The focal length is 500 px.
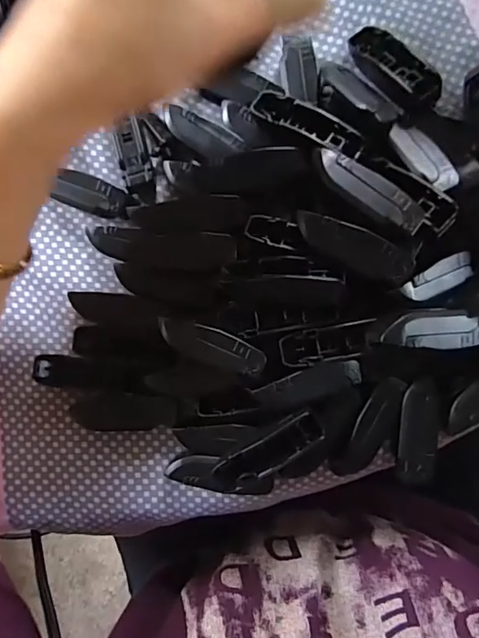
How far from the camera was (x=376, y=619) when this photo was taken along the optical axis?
0.262 metres

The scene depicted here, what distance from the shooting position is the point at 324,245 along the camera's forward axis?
0.229 m

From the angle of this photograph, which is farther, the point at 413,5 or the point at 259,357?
the point at 413,5

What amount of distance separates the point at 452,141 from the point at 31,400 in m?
0.253

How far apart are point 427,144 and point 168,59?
0.139 meters

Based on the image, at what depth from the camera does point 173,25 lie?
15.8 centimetres

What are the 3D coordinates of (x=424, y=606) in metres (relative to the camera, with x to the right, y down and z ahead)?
(0.092, 0.145, 0.251)

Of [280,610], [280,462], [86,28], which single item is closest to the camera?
[86,28]

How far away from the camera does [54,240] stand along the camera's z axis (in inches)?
10.81

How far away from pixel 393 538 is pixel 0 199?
0.284 meters

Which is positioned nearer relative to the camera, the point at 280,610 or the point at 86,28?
the point at 86,28

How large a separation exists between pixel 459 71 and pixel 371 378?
16.5 cm

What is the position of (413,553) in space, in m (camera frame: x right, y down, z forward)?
(0.098, 0.135, 0.286)

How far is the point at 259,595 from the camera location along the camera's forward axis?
270mm

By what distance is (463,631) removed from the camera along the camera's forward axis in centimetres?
22.8

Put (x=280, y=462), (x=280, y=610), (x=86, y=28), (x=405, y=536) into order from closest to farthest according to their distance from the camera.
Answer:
(x=86, y=28), (x=280, y=462), (x=280, y=610), (x=405, y=536)

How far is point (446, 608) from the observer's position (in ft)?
0.796

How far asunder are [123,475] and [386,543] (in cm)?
16.4

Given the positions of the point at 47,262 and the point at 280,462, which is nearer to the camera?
the point at 280,462

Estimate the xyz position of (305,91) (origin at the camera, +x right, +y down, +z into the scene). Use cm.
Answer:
(3.2, -11.3, 26.0)

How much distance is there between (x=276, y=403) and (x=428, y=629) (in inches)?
5.15

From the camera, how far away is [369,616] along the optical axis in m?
0.266

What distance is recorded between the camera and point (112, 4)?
14.7 cm
